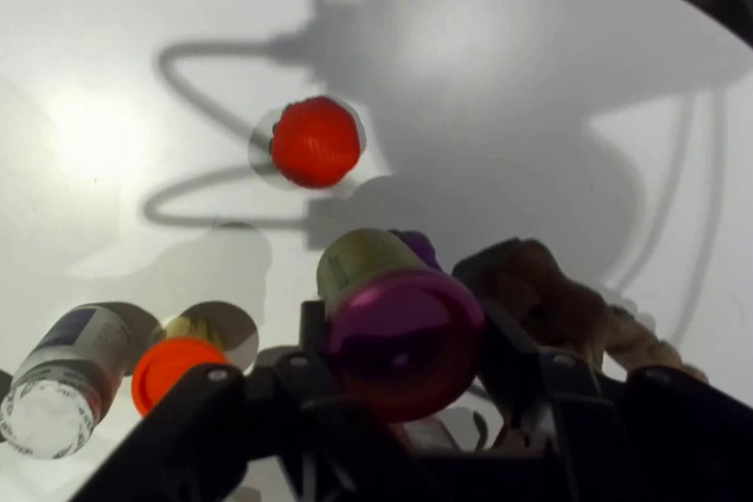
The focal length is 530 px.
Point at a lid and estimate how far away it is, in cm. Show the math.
Pixel: (407, 344)
Edges: (373, 280), (446, 405)
Size in pixels = √((446 − 373)² + (405 − 280)²) = 145 px
Physical size ≈ 4.3 cm
Depth = focal length × physical size ÷ size in pixels = 530 × 4.3 ÷ 145 = 15.7 cm
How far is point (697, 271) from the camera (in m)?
0.342
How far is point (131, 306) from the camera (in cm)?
30.5
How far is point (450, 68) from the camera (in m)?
0.286
